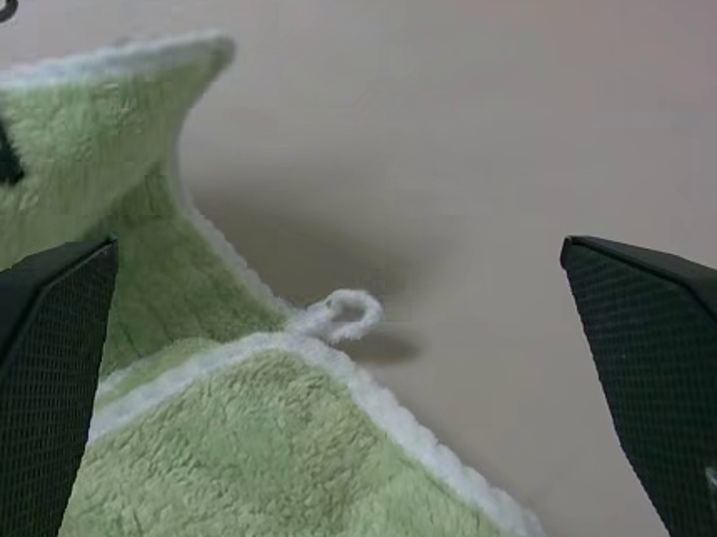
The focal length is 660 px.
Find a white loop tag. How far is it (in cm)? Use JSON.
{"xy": [350, 312], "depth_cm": 23.7}
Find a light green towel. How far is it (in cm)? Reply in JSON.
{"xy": [250, 459], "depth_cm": 17.2}
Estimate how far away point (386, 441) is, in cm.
18.2
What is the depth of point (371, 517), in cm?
16.8
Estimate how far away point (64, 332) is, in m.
0.079
